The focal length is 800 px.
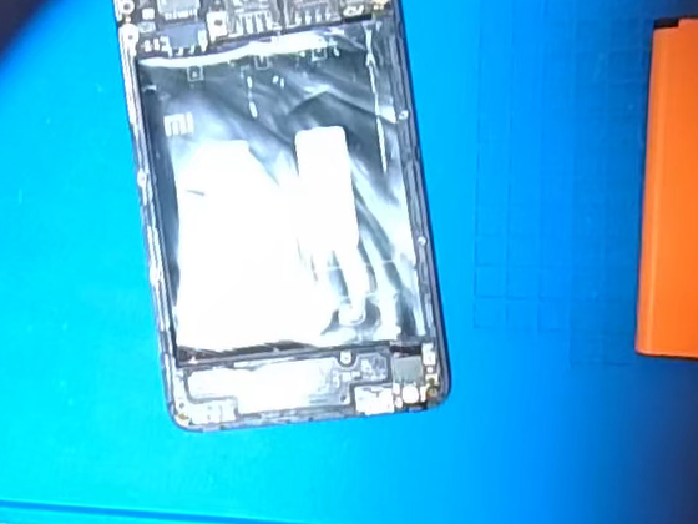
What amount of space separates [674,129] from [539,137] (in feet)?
0.101

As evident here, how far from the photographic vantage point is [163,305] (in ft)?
0.682

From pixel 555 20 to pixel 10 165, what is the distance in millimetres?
150

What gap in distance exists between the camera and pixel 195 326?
0.683ft

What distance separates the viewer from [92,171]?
0.209 m

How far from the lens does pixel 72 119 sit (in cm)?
20.9

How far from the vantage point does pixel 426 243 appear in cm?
20.7

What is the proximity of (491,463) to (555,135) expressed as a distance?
0.278 ft

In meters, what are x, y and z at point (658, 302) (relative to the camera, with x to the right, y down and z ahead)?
(0.074, 0.009, 0.203)

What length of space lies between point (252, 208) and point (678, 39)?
0.111 metres

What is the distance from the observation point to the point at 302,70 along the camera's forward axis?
20.3cm

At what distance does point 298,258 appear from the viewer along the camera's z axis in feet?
0.681

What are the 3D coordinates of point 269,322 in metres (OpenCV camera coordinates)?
(-0.021, 0.015, 0.207)

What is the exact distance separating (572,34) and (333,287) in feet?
0.289

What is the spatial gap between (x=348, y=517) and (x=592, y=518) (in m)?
0.061

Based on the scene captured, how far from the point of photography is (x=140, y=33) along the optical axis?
19.9cm

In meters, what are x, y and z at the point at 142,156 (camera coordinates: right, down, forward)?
(-0.055, -0.028, 0.205)

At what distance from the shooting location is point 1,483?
0.220 m
